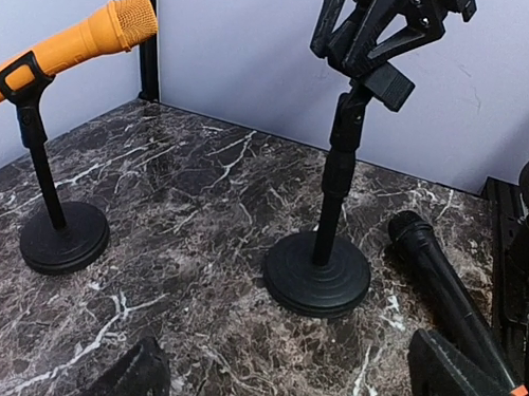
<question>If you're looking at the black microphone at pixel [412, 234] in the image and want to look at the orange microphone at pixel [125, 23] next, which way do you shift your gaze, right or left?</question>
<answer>left</answer>
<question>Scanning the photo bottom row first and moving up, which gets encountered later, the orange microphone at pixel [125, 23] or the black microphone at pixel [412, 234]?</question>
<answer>the orange microphone</answer>
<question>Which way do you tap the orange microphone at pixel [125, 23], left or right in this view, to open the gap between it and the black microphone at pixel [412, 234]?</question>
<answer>left</answer>
